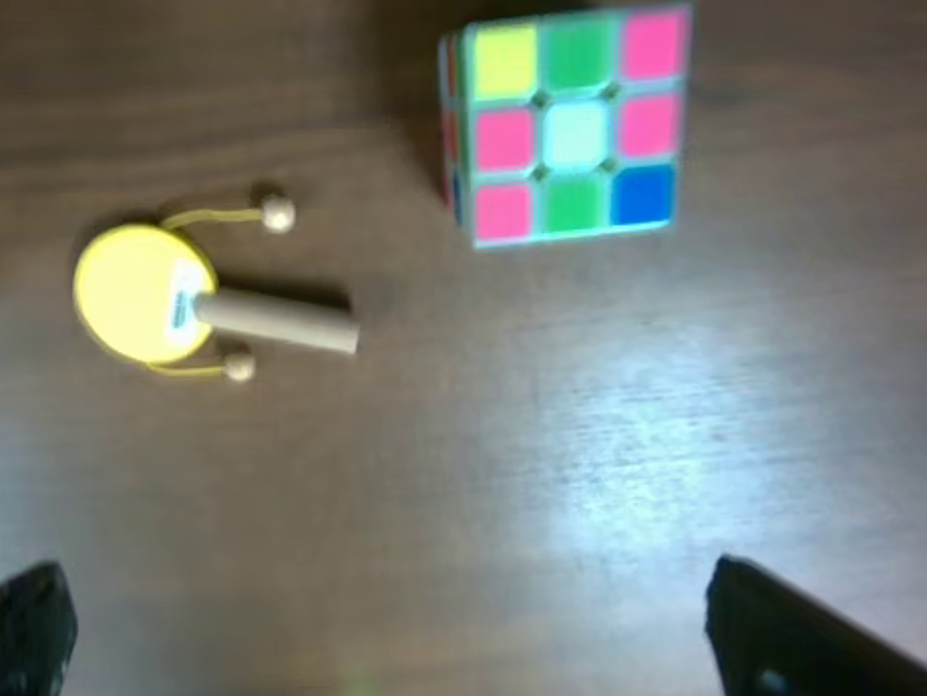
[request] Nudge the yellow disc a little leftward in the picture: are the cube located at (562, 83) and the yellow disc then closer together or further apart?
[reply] Further apart
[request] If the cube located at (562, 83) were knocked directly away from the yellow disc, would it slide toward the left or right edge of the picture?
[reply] Right
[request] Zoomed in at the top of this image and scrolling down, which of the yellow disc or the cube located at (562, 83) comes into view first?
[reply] The cube
